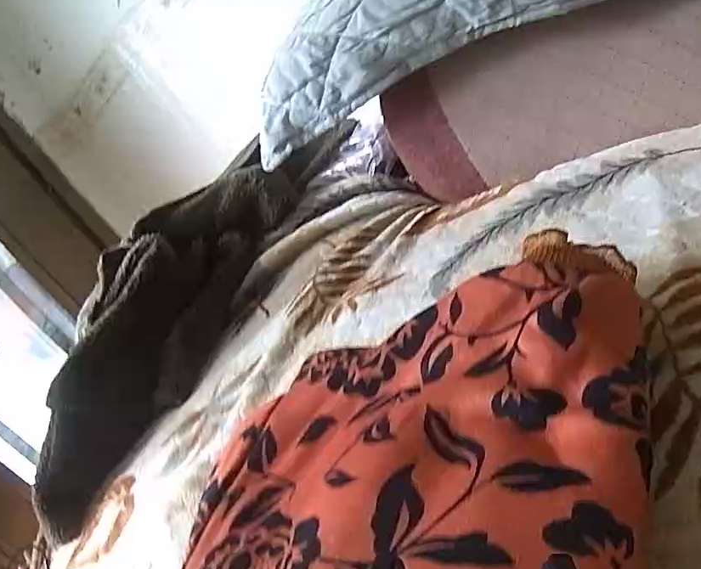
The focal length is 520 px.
### Looking at this photo, what's the depth of pixel [270, 228]?
[A] 27.4 inches [B] 8.9 inches [C] 15.6 inches
A

### Which sits closer to the camera, pixel [122, 250] or pixel [252, 81], in this frame?
[A] pixel [252, 81] [B] pixel [122, 250]
B

### Pixel [94, 550]: more than 9 inches from the lens or not?
[A] No [B] Yes
B

### How far would I have to move to get from pixel [449, 385] to pixel [122, 250] in a straight line?
[A] 24.0 inches [B] 42.5 inches
A

### Check if pixel [449, 385] is closer to camera than pixel [606, 166].
[A] No [B] Yes
B

### How far is pixel [460, 35] from me, looking through this camera?
[A] 17.7 inches [B] 8.8 inches [C] 2.2 inches [D] 4.4 inches
A

